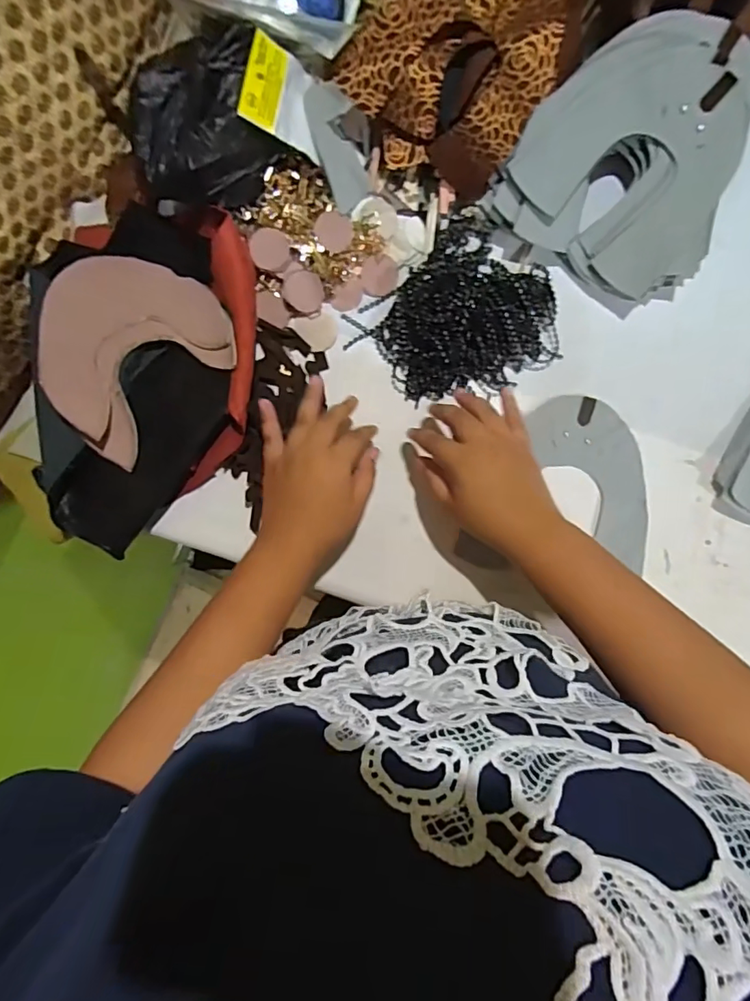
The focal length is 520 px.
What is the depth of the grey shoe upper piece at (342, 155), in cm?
45.0
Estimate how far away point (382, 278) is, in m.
0.470
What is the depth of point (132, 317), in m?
0.434
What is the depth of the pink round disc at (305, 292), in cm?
46.3
